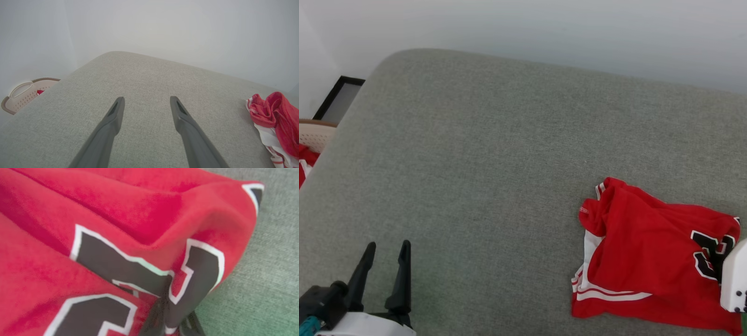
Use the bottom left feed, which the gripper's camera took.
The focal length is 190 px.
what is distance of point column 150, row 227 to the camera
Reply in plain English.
The camera sees point column 150, row 227 at a depth of 84 millimetres.
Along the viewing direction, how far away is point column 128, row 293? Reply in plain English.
From the viewpoint of this photo, point column 128, row 293 is 87 millimetres away.
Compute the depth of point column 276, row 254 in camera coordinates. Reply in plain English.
The z-distance from the camera to point column 276, row 254 is 79 millimetres.
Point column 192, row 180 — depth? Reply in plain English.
From the lens, point column 192, row 180 is about 85 millimetres away.
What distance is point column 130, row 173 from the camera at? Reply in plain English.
From the viewpoint of this photo, point column 130, row 173 is 93 millimetres away.
